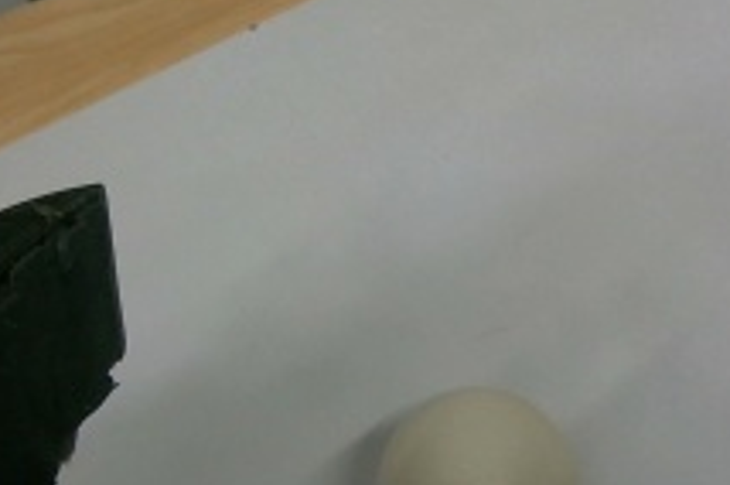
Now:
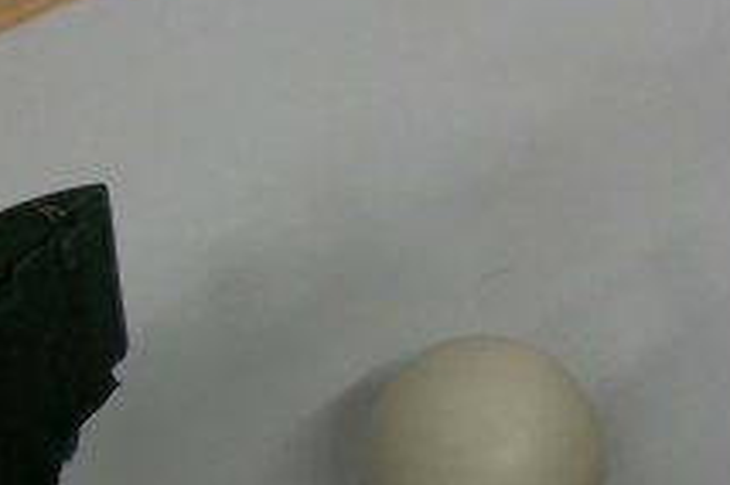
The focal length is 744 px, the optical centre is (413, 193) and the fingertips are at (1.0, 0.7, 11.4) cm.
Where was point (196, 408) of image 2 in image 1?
[216, 454]
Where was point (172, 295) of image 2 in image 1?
[191, 354]
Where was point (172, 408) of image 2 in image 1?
[194, 456]
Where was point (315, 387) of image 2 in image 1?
[330, 436]
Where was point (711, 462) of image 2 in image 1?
[686, 483]
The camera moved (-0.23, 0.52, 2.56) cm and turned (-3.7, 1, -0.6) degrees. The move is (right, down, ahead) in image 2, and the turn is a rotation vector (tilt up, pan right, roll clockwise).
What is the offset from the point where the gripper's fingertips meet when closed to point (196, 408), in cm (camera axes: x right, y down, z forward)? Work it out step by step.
Match in image 1: (216, 454)
Lens distortion: small
Without the rotation = (216, 454) rotated by (3.7, -1, 0.6) degrees = (204, 400)
Disparity in x = 204 - 196 = 8 px, too small to triangulate
Depth by eye: about 14.9 cm
Right of the camera = (x - centre x) * depth / focal length = (196 - 413) * 14.9 / 744 = -4.3 cm
Down from the camera = (y - centre y) * depth / focal length = (408 - 193) * 14.9 / 744 = 4.3 cm
From the fingertips = (right, down, depth) - fingertips = (-4.3, 4.3, 14.9) - (1.0, 0.7, 11.4) = (-5.3, 3.6, 3.5) cm
Between the fingers? no
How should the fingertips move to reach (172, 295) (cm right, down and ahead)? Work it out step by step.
Match in image 1: (191, 354)
Lens distortion: small
Without the rotation = (191, 354) rotated by (3.7, -1, 0.6) degrees = (178, 303)
Disparity in y = 303 - 295 = 8 px, too small to triangulate
Depth by eye: about 16.2 cm
Right of the camera = (x - centre x) * depth / focal length = (172 - 413) * 16.2 / 744 = -5.2 cm
Down from the camera = (y - centre y) * depth / focal length = (295 - 193) * 16.2 / 744 = 2.2 cm
From the fingertips = (right, down, depth) - fingertips = (-5.2, 2.2, 16.2) - (1.0, 0.7, 11.4) = (-6.2, 1.5, 4.8) cm
Between the fingers? no
